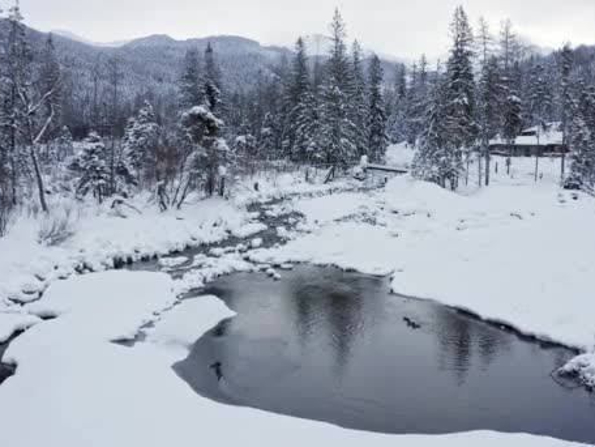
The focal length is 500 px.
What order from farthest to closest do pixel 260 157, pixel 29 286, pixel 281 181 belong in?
pixel 260 157, pixel 281 181, pixel 29 286

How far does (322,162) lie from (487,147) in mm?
14959

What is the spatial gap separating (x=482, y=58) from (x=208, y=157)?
24739 mm

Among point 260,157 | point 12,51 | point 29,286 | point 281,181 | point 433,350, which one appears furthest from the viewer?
point 260,157

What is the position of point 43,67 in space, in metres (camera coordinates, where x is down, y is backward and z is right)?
(-8.73, -28.35, -14.22)

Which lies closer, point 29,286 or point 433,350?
point 433,350

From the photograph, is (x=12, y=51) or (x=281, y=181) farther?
(x=281, y=181)

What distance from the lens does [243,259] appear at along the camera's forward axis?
22660 mm

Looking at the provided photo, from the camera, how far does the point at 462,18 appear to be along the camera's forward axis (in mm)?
40742

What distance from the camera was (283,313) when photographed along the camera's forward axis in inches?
634

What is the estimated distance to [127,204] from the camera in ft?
95.3

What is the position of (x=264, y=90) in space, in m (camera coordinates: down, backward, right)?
(-20.93, -79.73, -5.26)

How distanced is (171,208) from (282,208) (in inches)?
310

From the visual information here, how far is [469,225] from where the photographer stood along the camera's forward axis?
27.3 m

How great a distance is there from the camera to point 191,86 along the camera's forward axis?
39.3 metres

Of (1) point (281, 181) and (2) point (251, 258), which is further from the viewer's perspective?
(1) point (281, 181)

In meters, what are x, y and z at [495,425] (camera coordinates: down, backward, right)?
(3.87, -9.63, 3.79)

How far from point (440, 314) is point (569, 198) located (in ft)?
75.5

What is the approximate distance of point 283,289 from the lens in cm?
1858

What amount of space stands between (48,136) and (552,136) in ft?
185

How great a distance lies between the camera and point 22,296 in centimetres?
1607

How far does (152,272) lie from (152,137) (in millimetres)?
20418

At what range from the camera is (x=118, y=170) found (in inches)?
1355
